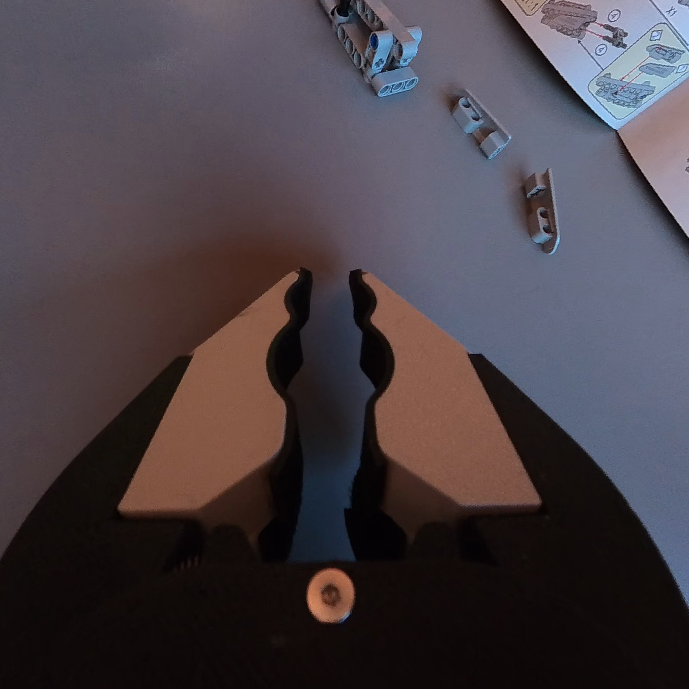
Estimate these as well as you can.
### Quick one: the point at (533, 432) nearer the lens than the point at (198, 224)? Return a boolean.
true

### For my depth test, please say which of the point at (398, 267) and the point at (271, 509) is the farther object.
the point at (398, 267)

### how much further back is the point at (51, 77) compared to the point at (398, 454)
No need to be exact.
approx. 3 inches

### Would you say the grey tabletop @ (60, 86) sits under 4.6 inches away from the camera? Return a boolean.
false

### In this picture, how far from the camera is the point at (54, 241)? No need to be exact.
approx. 5 inches

